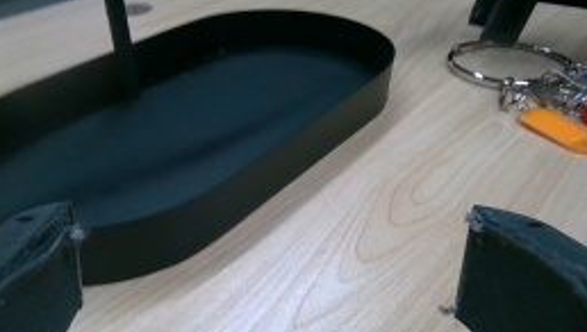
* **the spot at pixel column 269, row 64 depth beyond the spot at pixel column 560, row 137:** 8.3 cm
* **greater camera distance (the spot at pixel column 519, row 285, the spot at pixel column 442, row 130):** The spot at pixel column 442, row 130
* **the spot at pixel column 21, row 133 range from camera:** 27.1 cm
